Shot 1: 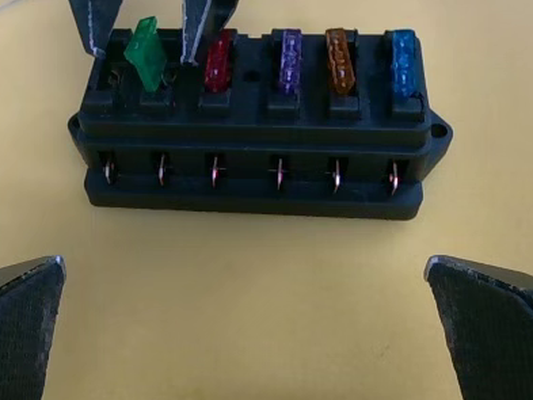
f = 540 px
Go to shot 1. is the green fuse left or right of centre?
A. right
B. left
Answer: B.
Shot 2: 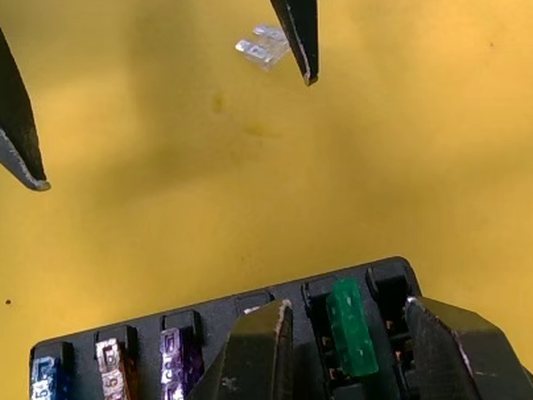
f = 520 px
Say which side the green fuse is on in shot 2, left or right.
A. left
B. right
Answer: B.
